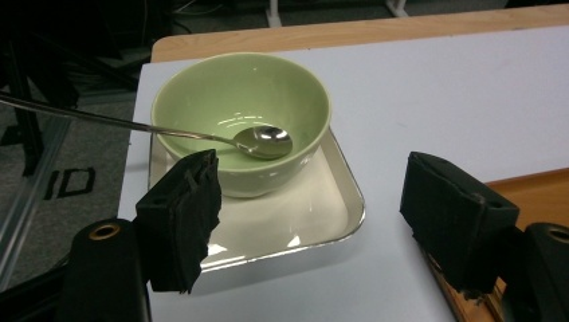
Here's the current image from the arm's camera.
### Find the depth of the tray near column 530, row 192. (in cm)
23.3

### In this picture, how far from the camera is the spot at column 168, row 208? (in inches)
2.6

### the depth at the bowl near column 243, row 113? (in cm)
25.7

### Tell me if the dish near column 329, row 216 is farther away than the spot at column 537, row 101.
nope

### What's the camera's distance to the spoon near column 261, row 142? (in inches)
9.3

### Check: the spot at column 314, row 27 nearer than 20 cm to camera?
nope

